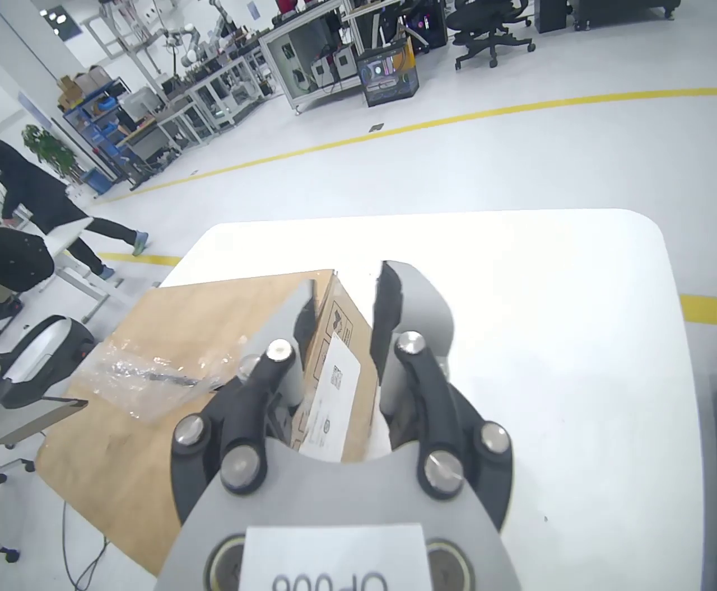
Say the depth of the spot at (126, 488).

The spot at (126, 488) sits about 19 cm away.

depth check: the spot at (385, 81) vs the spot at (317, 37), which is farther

The spot at (317, 37) is the more distant one.

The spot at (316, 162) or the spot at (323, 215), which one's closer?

The closer one is the spot at (323, 215).

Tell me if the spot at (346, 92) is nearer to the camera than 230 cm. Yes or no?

no

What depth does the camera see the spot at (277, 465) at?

That's 6 cm.

